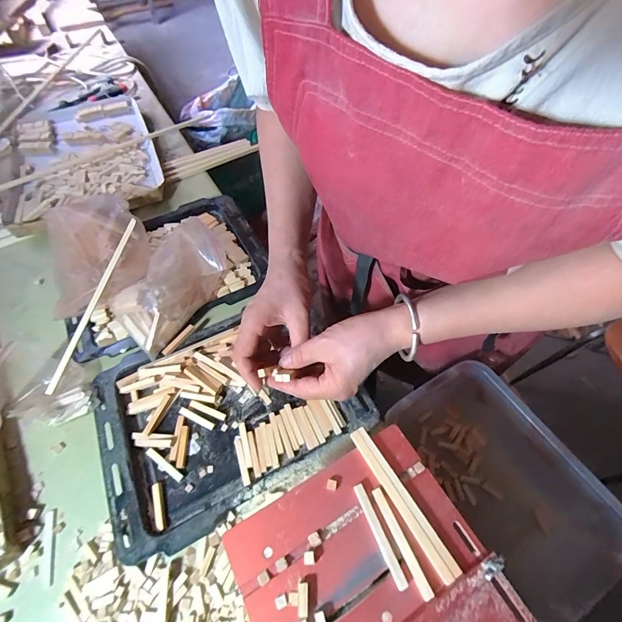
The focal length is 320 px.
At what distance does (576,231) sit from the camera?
193 mm

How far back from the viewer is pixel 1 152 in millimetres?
797

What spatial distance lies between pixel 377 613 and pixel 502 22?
15.65 inches

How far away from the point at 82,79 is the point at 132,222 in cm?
87.2

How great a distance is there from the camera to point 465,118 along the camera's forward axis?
17.3cm

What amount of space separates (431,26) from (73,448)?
60.0cm

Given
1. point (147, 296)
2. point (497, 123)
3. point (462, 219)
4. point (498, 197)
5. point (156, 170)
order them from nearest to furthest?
point (497, 123), point (498, 197), point (462, 219), point (147, 296), point (156, 170)

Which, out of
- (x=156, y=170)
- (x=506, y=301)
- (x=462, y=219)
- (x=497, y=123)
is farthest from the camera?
(x=156, y=170)

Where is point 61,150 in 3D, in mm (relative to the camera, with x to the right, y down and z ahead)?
(-602, -387, 782)

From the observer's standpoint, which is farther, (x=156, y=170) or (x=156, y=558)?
(x=156, y=170)

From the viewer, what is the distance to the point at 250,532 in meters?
0.292

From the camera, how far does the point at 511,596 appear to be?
0.265 meters

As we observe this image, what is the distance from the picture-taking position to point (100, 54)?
1.091m

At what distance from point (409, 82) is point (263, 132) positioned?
24.4cm

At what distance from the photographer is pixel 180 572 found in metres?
0.373

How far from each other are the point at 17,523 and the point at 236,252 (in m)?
0.480

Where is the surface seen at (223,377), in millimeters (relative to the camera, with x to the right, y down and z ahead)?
(-130, 98, 479)

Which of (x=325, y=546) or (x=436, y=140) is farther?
(x=325, y=546)

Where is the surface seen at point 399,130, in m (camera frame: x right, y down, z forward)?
(0.057, -0.115, 0.206)

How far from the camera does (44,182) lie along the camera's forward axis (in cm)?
71.8

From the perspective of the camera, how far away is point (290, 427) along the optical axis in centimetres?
45.3

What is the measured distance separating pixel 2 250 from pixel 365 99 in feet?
2.587
